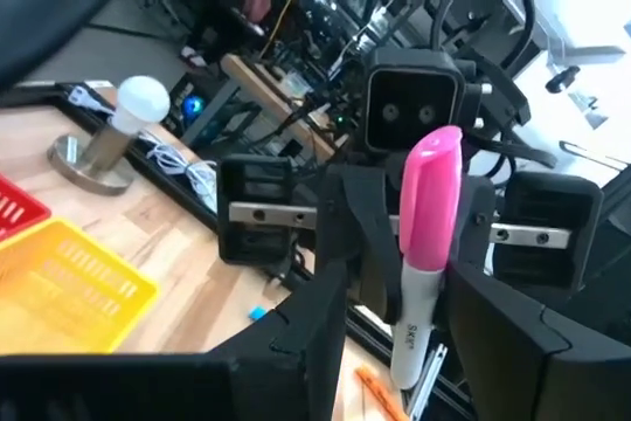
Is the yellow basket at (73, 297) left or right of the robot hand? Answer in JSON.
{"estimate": "left"}
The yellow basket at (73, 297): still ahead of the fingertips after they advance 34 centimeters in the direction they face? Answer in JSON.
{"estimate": false}
